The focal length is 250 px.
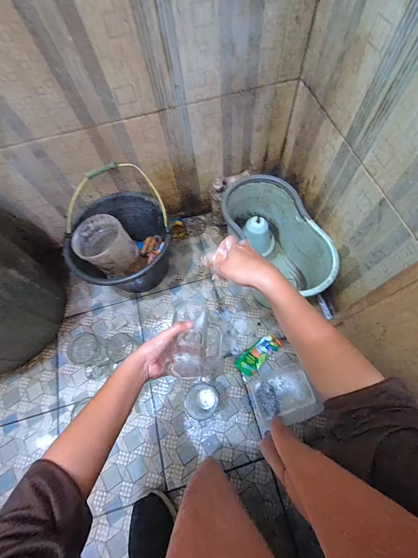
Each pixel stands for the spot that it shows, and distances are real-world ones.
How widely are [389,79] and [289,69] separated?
27.1cm

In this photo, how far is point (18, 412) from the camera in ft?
2.27

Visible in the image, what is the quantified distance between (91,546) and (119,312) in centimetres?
52.3

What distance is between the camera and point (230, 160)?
71.5 cm

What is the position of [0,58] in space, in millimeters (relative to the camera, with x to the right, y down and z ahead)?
(-343, -363, 407)

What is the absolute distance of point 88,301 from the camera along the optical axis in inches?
31.51

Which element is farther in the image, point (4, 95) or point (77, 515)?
point (4, 95)

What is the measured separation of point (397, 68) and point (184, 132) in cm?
43.1

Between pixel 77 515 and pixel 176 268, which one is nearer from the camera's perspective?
pixel 77 515

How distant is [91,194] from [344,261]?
0.69 meters

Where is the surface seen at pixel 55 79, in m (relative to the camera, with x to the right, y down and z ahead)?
(-0.280, -0.364, 0.450)

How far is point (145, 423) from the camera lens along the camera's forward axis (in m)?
0.65

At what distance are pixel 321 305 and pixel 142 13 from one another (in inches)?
30.08

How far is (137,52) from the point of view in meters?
0.45

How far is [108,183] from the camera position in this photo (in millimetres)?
677

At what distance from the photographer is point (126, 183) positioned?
69.2cm

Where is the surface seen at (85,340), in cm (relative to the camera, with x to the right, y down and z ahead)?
(-32.0, 15.8, 66.0)

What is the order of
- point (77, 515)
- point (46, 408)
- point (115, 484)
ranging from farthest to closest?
point (46, 408), point (115, 484), point (77, 515)

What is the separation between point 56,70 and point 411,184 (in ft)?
2.06

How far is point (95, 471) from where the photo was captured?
0.32 m

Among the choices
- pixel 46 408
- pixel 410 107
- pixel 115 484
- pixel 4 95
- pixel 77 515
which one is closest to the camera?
pixel 77 515

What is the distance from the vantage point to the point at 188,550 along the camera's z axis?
9.49 inches
